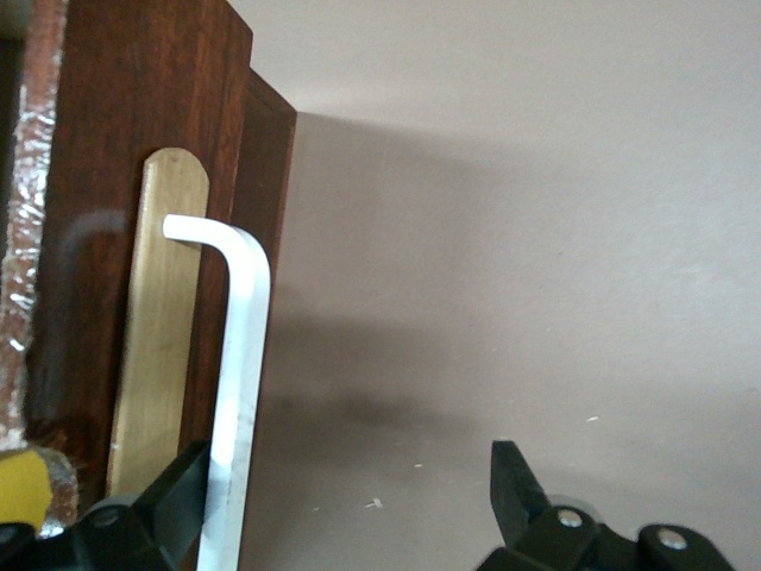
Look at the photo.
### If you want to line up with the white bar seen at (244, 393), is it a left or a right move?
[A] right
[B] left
[B] left

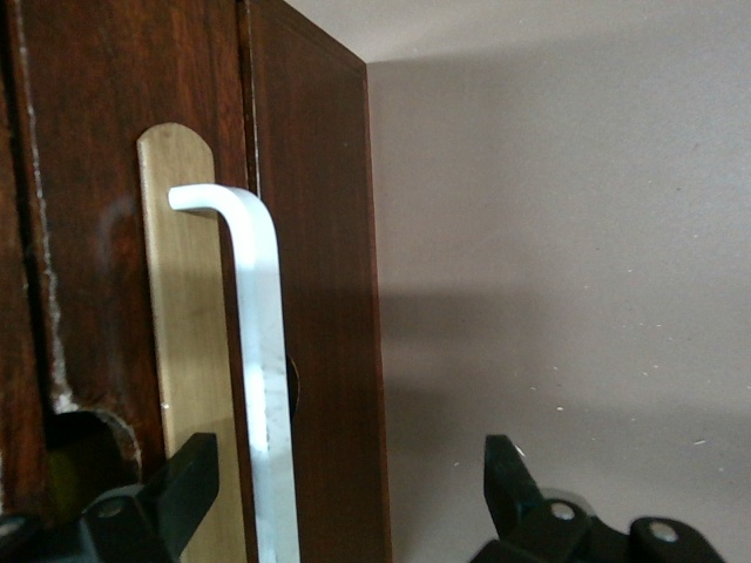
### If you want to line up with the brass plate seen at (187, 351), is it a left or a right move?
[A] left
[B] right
[A] left

